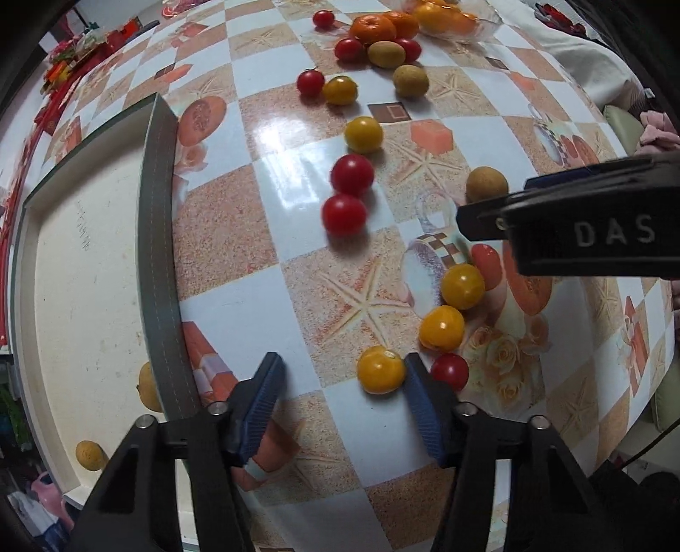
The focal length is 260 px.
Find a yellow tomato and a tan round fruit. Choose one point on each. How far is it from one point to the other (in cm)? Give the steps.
Yellow tomato: pixel (381, 370), depth ≈ 10.5 cm
Tan round fruit: pixel (412, 83), depth ≈ 12.5 cm
Gap across the image ≈ 16.8 cm
Depth gap = 12.5 − 10.5 = 2.0 cm
Distance = √(gap across the image² + depth gap²) = √(16.8² + 2.0²) = 16.9 cm
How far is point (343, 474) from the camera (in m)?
0.115
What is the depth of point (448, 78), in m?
0.148
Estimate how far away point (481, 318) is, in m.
0.126
